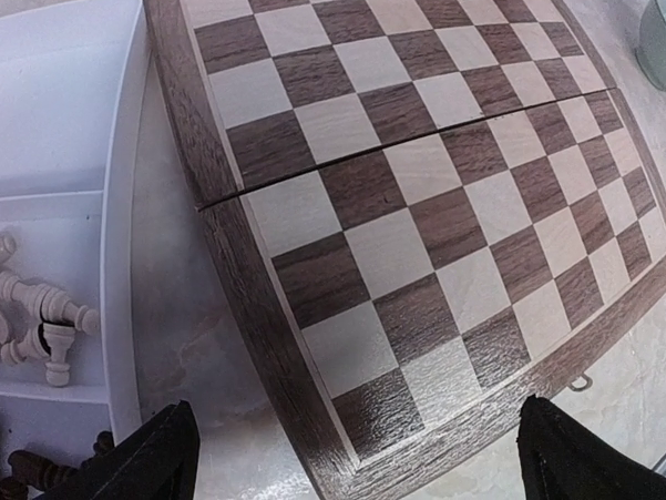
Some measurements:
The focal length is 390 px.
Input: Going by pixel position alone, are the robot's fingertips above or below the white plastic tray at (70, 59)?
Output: below
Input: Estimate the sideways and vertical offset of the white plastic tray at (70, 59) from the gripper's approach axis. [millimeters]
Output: 158mm to the left, 103mm up
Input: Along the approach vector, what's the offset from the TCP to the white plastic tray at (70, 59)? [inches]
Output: 5.1in
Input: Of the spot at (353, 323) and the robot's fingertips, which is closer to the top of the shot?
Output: the spot at (353, 323)
